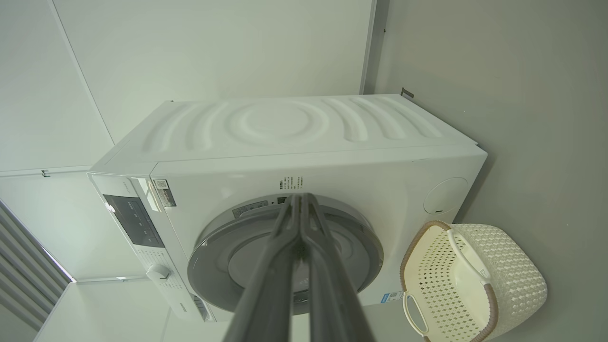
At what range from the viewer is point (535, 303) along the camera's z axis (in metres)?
0.360

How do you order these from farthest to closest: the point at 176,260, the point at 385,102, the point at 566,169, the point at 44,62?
the point at 44,62, the point at 385,102, the point at 176,260, the point at 566,169

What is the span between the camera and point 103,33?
75.0 cm

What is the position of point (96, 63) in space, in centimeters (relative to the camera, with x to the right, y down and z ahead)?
(-71.6, -37.5, 79.0)

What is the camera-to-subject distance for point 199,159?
411mm

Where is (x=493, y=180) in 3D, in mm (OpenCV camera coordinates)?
(360, 17, 436)

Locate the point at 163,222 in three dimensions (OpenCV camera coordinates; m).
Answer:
(-0.255, 0.094, 0.427)

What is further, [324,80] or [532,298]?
[324,80]

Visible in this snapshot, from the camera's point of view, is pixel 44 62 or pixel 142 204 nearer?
pixel 142 204

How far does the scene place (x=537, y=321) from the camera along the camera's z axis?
0.383 metres

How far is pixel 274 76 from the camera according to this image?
911 mm

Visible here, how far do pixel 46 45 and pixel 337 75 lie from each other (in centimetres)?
99.8

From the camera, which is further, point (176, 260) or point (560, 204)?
point (176, 260)

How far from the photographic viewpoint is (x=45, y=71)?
2.501ft

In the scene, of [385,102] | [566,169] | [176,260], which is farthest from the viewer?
[385,102]

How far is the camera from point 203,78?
866 mm

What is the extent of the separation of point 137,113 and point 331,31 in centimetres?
79.0

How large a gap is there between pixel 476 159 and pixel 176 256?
614 mm

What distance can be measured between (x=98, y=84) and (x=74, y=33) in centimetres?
16.9

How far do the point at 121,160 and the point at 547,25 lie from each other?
2.315ft

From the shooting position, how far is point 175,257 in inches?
18.83

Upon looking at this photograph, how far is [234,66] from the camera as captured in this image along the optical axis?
2.840ft

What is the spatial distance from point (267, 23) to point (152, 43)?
398 mm
